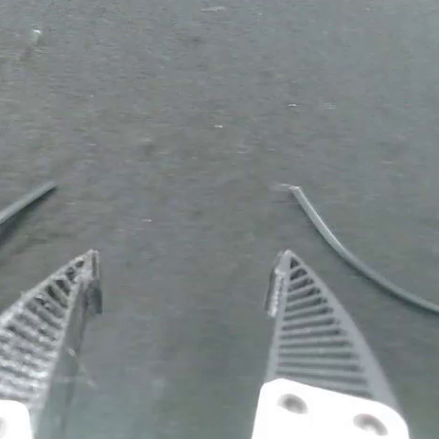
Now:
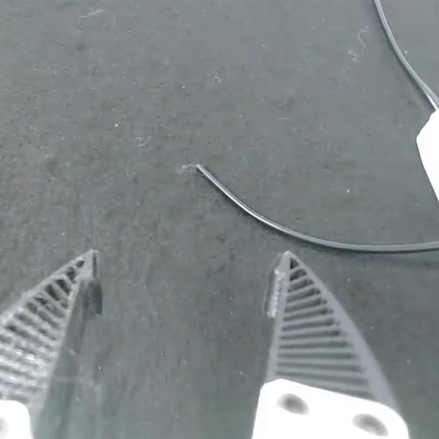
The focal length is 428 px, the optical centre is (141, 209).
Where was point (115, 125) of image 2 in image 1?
[220, 126]
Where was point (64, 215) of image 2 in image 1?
[155, 202]
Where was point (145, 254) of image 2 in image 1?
[227, 260]
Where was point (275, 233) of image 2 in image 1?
[360, 272]
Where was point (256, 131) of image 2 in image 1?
[358, 168]
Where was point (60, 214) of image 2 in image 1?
[151, 199]
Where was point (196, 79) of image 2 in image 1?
[307, 101]
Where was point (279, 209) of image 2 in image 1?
[368, 250]
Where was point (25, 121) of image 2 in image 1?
[131, 101]
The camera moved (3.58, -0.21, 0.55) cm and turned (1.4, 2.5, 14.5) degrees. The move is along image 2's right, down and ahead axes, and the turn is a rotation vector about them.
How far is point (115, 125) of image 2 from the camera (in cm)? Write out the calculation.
Same point in image 1: (220, 126)
Lens distortion: small
Without the rotation = (220, 126) rotated by (-1.4, -2.5, -14.5) degrees = (179, 123)
Shift in x = 179 - 115 = 64 px
Pixels from centre = 179 - 141 = 38 px
Depth = (focal length * move right - pixels from centre * move ahead) / shift = (428 * 3.58 - 38 * 0.55) / 64 = (1532.24 - 20.9) / 64 = 1511.34 / 64 = 23.6 cm
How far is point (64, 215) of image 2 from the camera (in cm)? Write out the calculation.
Same point in image 1: (155, 202)
Lens distortion: small
Without the rotation = (155, 202) rotated by (-1.4, -2.5, -14.5) degrees = (136, 211)
Shift in x = 136 - 64 = 72 px
Pixels from centre = 136 - 141 = -5 px
Depth = (focal length * move right - pixels from centre * move ahead) / shift = (428 * 3.58 - (-5) * 0.55) / 72 = (1532.24 - (-2.75)) / 72 = 1534.99 / 72 = 21.3 cm
